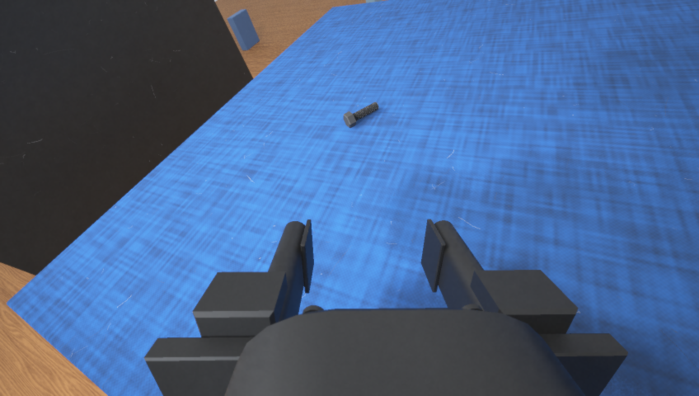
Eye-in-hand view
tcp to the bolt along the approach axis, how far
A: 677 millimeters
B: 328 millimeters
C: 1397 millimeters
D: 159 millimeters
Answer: D
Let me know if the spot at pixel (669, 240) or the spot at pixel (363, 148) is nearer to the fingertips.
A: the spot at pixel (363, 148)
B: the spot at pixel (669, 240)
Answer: A
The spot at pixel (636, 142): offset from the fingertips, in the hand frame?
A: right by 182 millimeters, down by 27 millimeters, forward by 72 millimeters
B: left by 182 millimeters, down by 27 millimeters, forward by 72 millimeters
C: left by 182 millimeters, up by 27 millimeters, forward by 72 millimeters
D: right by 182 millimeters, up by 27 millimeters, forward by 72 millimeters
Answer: D
